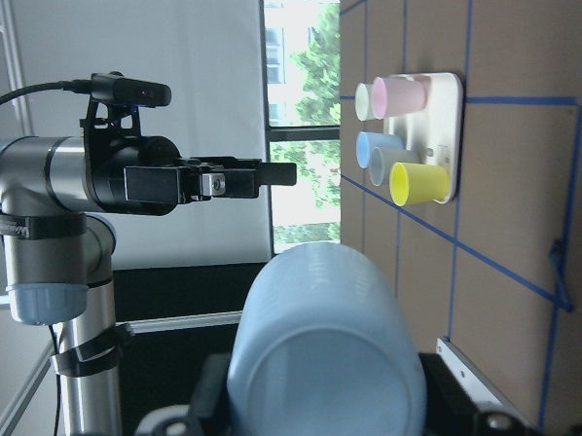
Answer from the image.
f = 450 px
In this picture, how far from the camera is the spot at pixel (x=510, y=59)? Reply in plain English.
Roughly 599 mm from the viewpoint.
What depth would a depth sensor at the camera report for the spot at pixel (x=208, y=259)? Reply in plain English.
About 2467 mm from the camera.
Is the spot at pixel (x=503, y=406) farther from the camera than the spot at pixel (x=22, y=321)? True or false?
True
